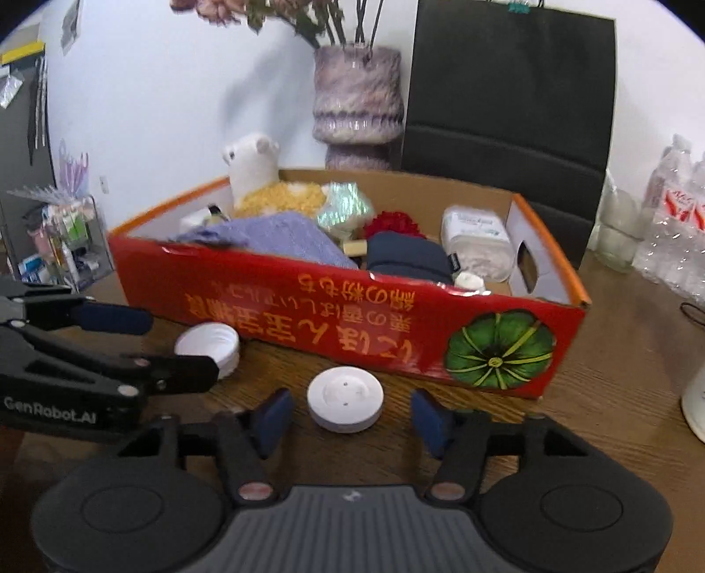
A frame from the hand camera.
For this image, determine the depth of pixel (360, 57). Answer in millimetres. roughly 321 millimetres
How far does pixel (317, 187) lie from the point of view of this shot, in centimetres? roughly 34.4 centimetres
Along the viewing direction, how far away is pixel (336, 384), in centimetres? roughly 17.5 centimetres
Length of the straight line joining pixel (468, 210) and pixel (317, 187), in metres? roughly 0.166 metres
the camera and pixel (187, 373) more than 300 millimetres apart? no
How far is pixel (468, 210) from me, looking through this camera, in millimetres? roughly 318 millimetres
